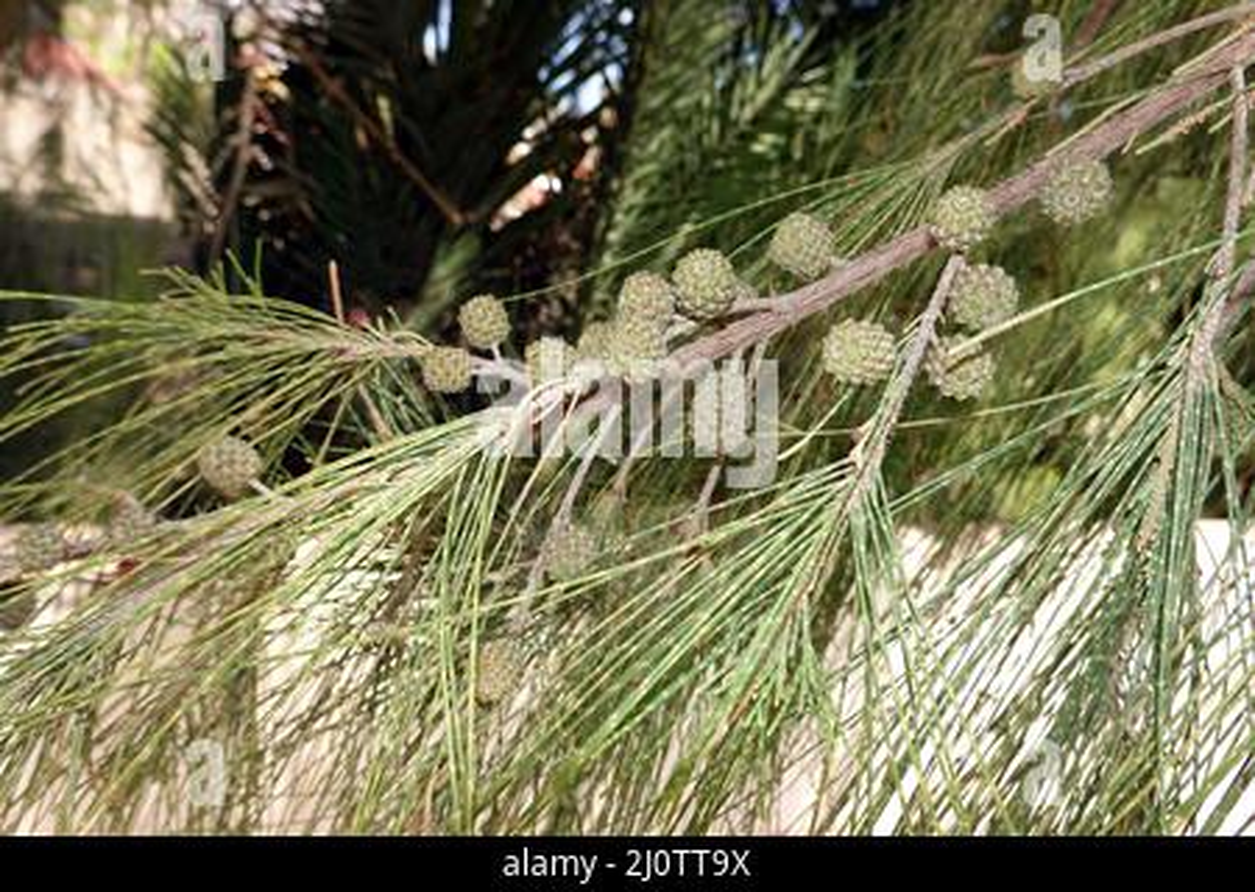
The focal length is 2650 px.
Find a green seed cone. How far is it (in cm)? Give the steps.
Pixel: (1077, 193)
Edge pixels: (1044, 210), (1108, 174)
Apparent size = sqrt((1108 - 1044)^2 + (210 - 174)^2) = 73 px
True size ≈ 1.5 cm
Depth = focal length * true size / apparent size = 2650 * 1.5 / 73 = 54.5 cm
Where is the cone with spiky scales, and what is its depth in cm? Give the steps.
Pixel: (860, 352)
Edge pixels: (824, 349), (896, 355)
Apparent size = sqrt((896 - 824)^2 + (355 - 349)^2) = 72 px
True size ≈ 1.3 cm
Depth = focal length * true size / apparent size = 2650 * 1.3 / 72 = 47.8 cm
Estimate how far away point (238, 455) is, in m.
0.54
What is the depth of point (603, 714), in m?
0.52
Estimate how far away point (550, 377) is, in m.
0.51
